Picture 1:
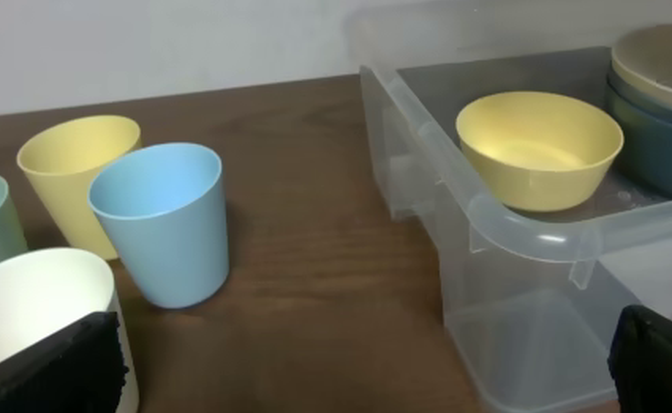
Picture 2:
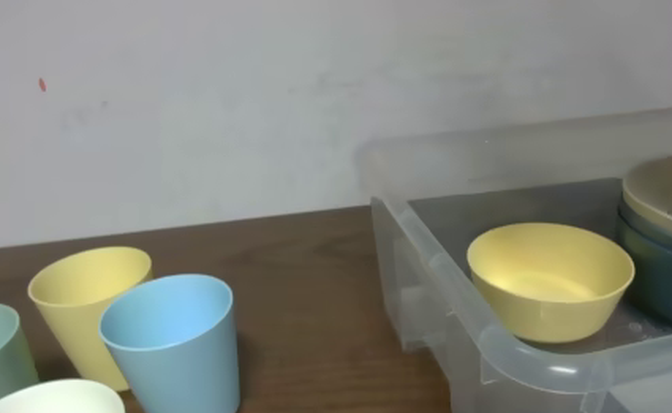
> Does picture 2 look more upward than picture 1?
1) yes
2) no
1)
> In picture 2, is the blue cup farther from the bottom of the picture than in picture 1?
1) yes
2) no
2)
